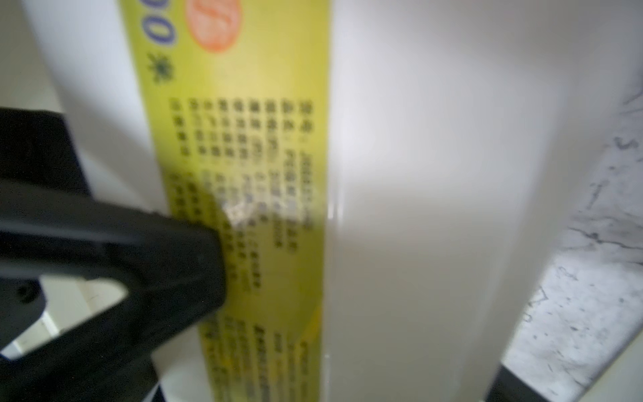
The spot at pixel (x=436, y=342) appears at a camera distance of 61 mm.
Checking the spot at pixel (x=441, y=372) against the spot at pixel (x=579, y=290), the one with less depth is the spot at pixel (x=441, y=372).
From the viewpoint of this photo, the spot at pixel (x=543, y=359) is 129 mm away.
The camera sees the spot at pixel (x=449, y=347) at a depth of 63 mm.
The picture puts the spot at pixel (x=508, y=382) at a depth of 61 mm.
